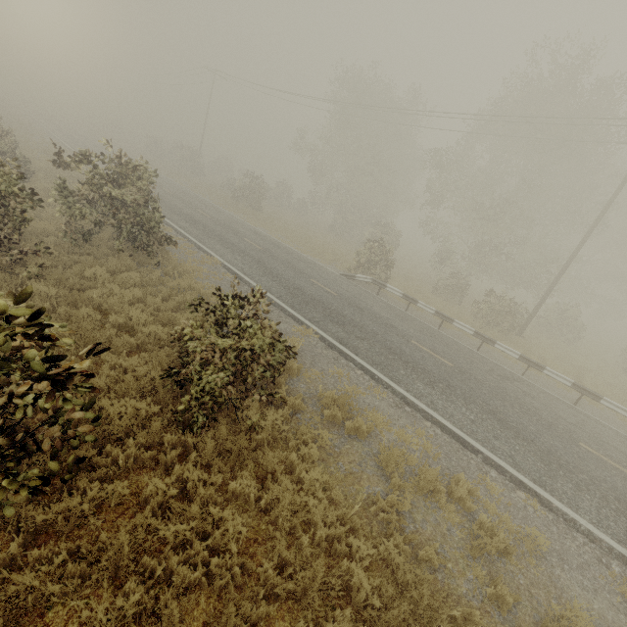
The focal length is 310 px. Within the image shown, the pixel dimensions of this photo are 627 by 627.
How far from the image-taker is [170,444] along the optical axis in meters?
5.31

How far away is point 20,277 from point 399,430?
10264 millimetres

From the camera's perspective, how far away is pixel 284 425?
242 inches

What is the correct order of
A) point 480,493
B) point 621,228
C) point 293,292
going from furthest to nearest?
point 621,228 → point 293,292 → point 480,493

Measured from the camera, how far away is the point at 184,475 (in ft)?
15.2

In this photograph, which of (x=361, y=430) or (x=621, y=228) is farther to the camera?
(x=621, y=228)

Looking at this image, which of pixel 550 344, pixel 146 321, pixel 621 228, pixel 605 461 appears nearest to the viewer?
pixel 146 321

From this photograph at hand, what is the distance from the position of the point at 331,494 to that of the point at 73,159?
12.1 meters

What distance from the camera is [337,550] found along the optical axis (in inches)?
186

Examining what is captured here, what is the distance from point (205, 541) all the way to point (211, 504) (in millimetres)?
569

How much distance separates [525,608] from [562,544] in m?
2.12

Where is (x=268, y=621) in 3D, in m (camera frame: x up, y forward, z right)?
(-3.76, 3.83, -0.54)

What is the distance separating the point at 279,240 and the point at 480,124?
20.9 m

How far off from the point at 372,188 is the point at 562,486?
33529 millimetres

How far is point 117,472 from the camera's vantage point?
15.4 feet

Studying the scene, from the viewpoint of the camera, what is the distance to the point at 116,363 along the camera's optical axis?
6625mm

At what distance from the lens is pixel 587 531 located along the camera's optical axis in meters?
6.49

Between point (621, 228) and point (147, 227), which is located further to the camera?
point (621, 228)

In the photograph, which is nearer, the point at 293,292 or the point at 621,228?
the point at 293,292

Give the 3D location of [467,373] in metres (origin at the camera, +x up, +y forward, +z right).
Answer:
(-2.19, 11.39, 5.61)

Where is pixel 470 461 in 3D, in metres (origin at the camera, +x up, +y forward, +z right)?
(-3.53, 7.46, 3.74)

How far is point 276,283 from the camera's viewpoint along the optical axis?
13680 mm

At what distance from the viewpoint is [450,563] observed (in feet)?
16.6
